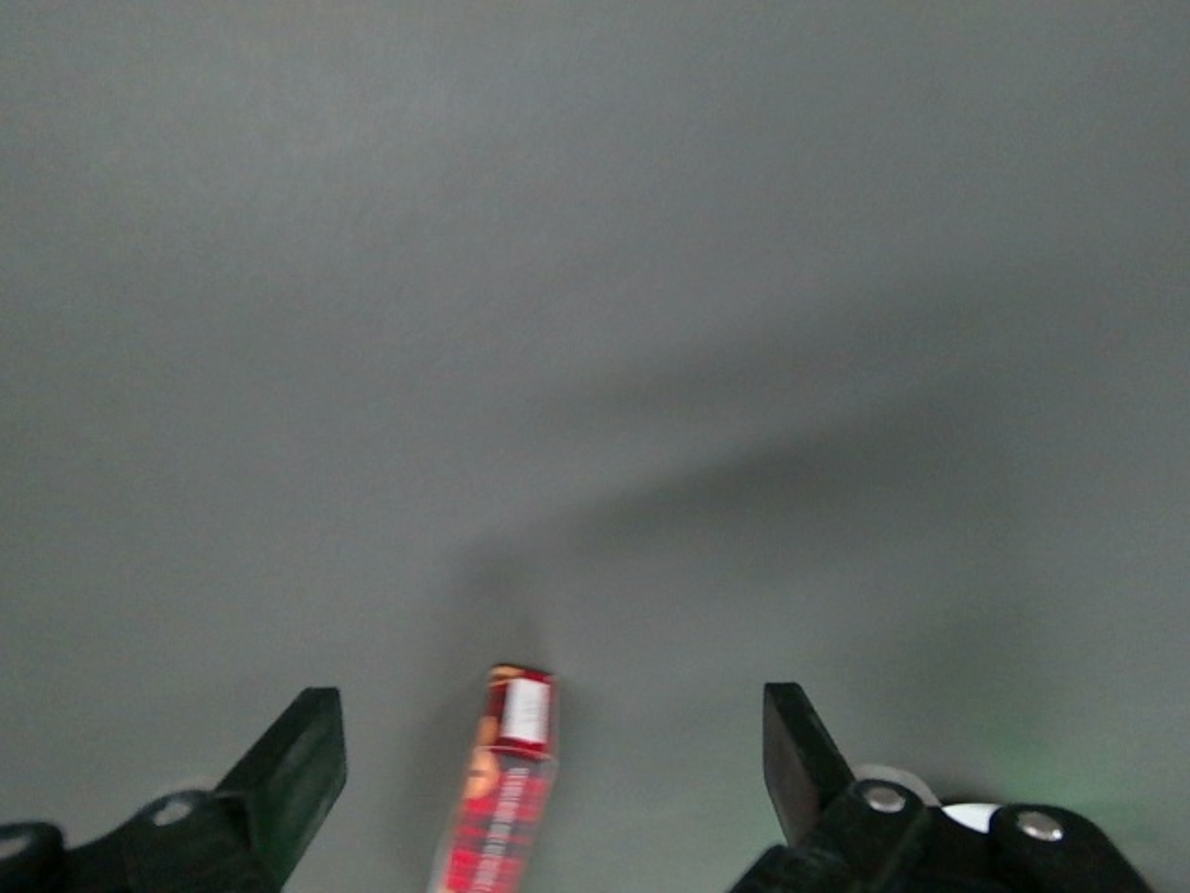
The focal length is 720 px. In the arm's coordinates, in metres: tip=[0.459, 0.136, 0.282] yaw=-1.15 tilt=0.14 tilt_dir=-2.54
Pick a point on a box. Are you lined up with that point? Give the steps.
Box: pixel (486, 847)
Where the gripper would land: (564, 400)
Error right in the picture ≈ -0.061 m
Error up in the picture ≈ -0.307 m
Picture right, in the arm's axes = (cos(yaw), sin(yaw)) = (cos(-1.15), sin(-1.15)) = (0.408, -0.913)
Picture up, in the arm's axes = (-sin(yaw), cos(yaw)) = (0.913, 0.408)
Move = error right × picture right + error up × picture up = -0.061 × (0.408, -0.913) + (-0.307) × (0.913, 0.408) = (-0.305, -0.070) m
Goal = tip + move = (0.459, 0.136) + (-0.305, -0.070) = (0.154, 0.066) m
Distance to move = √((-0.305)² + (-0.070)²) = 0.313 m
Lined up (within 0.02 m)? 0.313 ≥ 0.02, so no
